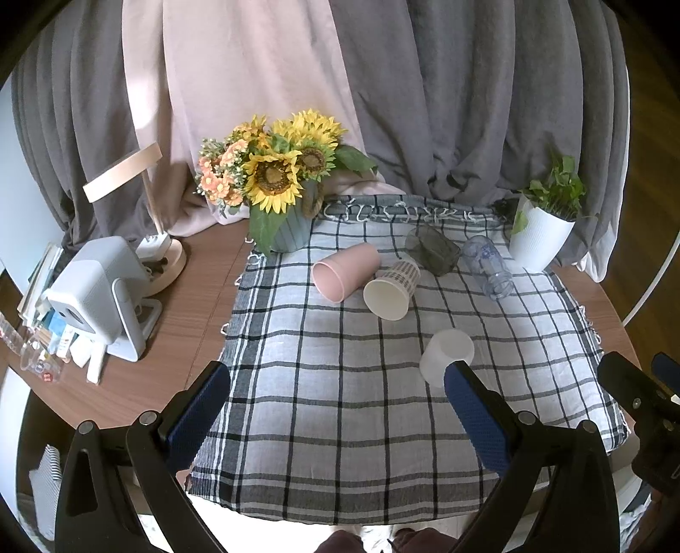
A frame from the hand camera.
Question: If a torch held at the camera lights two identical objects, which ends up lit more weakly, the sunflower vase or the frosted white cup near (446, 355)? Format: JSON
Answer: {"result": "the sunflower vase"}

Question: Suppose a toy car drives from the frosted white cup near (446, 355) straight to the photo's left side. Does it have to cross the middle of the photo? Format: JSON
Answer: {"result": "yes"}

